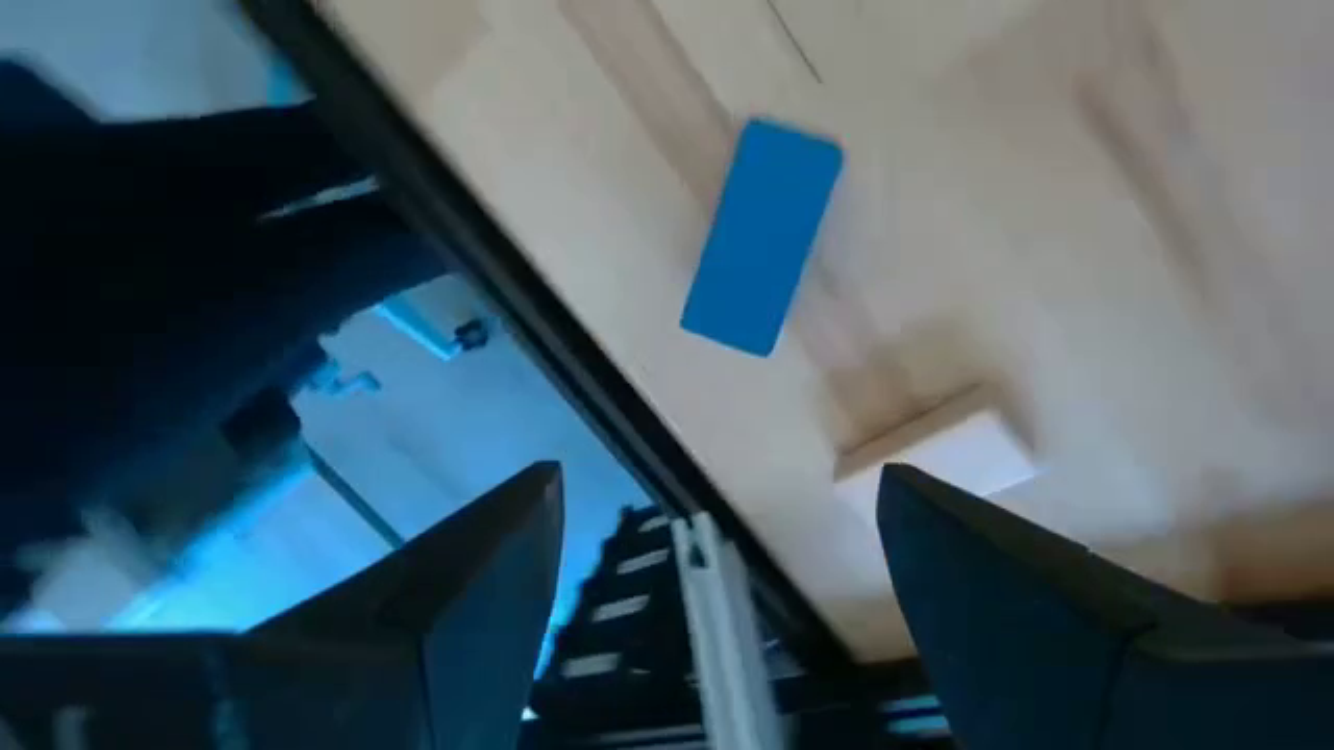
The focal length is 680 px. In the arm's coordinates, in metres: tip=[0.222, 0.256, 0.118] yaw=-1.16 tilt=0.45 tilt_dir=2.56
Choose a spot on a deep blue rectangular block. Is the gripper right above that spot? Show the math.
Deep blue rectangular block: pixel (784, 163)
Going straight down, the gripper lands at: (858, 215)
Error right in the image ≈ -0.022 m
Error up in the image ≈ 0.016 m
Image right, in the arm's axes = (cos(yaw), sin(yaw)) = (cos(-1.16), sin(-1.16)) = (0.399, -0.917)
Image up, in the arm's axes = (-sin(yaw), cos(yaw)) = (0.917, 0.399)
Move = error right × image right + error up × image up = -0.022 × (0.399, -0.917) + 0.016 × (0.917, 0.399) = (0.006, 0.027) m
New position = tip + move = (0.222, 0.256) + (0.006, 0.027) = (0.228, 0.283) m
Length of the move = √(0.006² + 0.027²) = 0.028 m
Lined up (within 0.02 m)? 0.028 ≥ 0.02, so no
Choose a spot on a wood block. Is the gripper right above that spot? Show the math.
Wood block: pixel (961, 444)
Going straight down, the gripper lands at: (858, 215)
Error right in the image ≈ 0.047 m
Error up in the image ≈ -0.070 m
Image right, in the arm's axes = (cos(yaw), sin(yaw)) = (cos(-1.16), sin(-1.16)) = (0.399, -0.917)
Image up, in the arm's axes = (-sin(yaw), cos(yaw)) = (0.917, 0.399)
Move = error right × image right + error up × image up = 0.047 × (0.399, -0.917) + (-0.070) × (0.917, 0.399) = (-0.045, -0.071) m
New position = tip + move = (0.222, 0.256) + (-0.045, -0.071) = (0.177, 0.185) m
Length of the move = √((-0.045)² + (-0.071)²) = 0.084 m
Lined up (within 0.02 m)? 0.084 ≥ 0.02, so no
